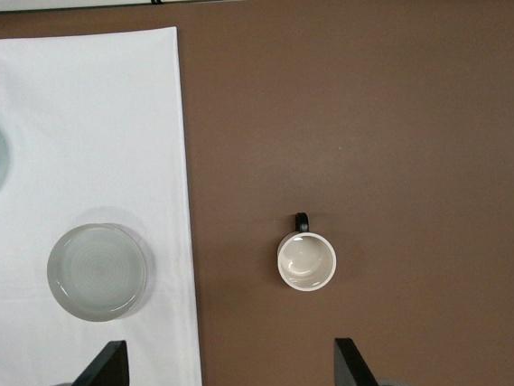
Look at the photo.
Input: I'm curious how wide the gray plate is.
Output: 0.184 m.
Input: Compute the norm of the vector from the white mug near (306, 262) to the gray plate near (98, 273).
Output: 0.389 m.
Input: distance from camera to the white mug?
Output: 0.649 m.
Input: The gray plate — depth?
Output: 0.648 m.
